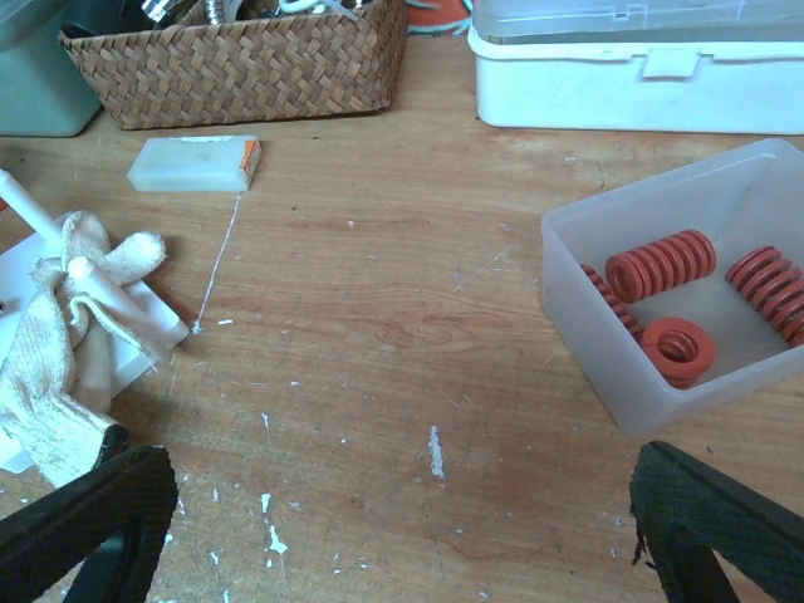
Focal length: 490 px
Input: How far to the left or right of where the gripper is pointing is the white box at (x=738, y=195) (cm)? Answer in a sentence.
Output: Seen from the wrist camera, the white box at (x=738, y=195) is offset from the fingertips by 19.4 cm to the right.
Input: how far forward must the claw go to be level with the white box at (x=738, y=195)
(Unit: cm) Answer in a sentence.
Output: The approach depth from the fingertips to the white box at (x=738, y=195) is about 21.2 cm.
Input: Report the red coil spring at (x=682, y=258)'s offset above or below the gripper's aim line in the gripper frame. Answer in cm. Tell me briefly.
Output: Shift 3.0 cm down.
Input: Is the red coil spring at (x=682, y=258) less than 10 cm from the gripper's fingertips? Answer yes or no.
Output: no
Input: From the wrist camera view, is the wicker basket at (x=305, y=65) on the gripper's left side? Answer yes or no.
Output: yes
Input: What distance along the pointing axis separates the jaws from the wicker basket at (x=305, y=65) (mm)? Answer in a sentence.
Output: Along where the gripper points, the separation between its tips and the wicker basket at (x=305, y=65) is 345 mm.
